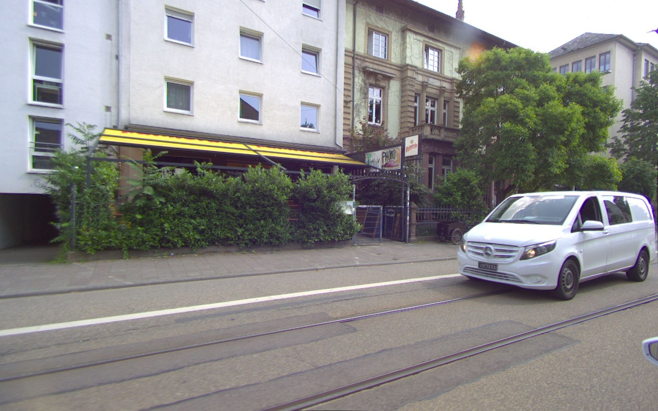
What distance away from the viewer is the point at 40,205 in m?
18.7

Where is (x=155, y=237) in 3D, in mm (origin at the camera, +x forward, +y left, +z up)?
(9011, 4716, -766)

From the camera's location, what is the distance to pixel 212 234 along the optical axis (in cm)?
973

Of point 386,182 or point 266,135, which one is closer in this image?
point 386,182

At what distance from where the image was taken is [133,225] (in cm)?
884

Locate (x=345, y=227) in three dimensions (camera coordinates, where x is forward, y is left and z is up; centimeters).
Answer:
(1197, -51, -67)

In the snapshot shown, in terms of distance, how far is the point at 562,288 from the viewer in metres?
6.24

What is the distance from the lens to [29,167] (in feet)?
40.3

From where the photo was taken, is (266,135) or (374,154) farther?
(266,135)

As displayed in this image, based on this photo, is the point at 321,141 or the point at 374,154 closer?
the point at 374,154

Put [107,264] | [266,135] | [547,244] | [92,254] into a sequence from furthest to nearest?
[266,135] → [92,254] → [107,264] → [547,244]

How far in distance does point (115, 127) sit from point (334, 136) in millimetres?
10129

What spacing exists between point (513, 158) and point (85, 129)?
17.7 m

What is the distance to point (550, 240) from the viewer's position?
5946mm

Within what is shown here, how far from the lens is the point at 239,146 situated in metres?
14.1

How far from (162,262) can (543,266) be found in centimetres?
815

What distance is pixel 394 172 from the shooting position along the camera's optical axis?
524 inches

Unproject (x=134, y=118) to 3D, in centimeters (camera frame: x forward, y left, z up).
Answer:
(1374, 801, 351)

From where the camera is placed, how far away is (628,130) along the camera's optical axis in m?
39.3

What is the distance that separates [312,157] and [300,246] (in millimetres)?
4466

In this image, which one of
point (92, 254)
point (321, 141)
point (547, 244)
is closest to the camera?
point (547, 244)

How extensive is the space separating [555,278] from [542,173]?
1464 cm

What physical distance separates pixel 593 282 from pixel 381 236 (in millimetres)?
8183
